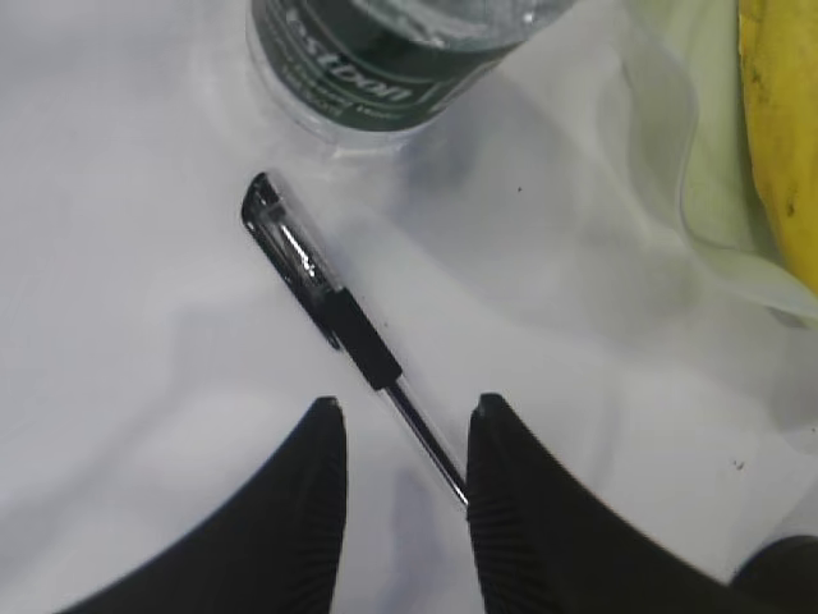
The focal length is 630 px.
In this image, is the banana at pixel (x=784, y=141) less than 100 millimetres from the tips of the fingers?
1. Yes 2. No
2
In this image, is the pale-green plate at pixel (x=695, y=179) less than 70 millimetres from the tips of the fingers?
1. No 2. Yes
1
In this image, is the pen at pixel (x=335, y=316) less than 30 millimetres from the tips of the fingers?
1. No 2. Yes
1
